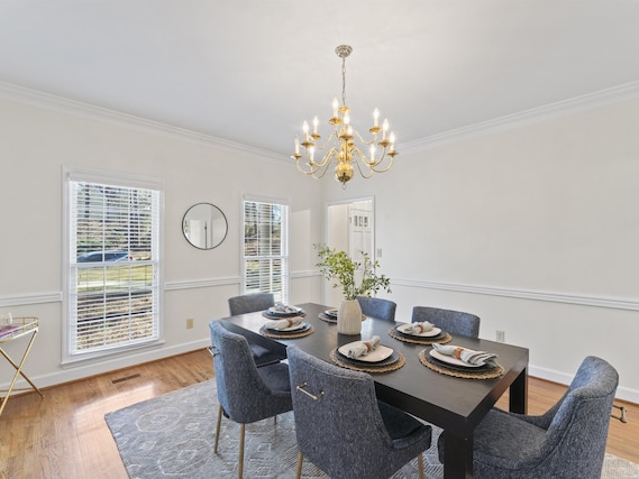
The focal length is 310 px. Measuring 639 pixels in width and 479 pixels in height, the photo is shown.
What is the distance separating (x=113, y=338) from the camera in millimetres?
3215

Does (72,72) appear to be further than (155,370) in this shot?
No

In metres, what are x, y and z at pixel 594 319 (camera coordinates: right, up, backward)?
(2.51, -0.73, -2.91)

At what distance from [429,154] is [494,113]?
89 centimetres

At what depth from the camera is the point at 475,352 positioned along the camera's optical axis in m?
1.55

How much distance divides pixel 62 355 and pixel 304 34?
11.5ft

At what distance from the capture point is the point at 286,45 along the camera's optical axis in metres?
2.05

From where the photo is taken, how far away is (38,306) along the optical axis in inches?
109

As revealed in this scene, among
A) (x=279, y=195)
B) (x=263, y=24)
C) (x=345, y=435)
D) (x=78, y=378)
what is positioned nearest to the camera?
(x=345, y=435)

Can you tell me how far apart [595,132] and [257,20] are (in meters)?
3.08

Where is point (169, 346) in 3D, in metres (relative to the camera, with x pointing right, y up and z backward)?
(-1.79, -1.26, -3.61)

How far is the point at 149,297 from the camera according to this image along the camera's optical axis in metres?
3.48

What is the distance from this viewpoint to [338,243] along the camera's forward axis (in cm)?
560

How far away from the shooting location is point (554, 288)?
312cm

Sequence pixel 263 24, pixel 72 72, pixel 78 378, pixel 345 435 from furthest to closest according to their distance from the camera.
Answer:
1. pixel 78 378
2. pixel 72 72
3. pixel 263 24
4. pixel 345 435

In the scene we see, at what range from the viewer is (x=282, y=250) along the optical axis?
4.82m

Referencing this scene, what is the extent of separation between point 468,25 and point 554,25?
1.70 feet

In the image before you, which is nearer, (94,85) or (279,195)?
(94,85)

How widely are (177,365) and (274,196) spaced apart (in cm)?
255

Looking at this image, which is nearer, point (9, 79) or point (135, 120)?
point (9, 79)

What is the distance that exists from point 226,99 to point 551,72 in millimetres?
2694

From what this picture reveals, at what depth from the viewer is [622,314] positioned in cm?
278

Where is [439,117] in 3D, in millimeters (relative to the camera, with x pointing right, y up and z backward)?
(1264, 1295, -3318)
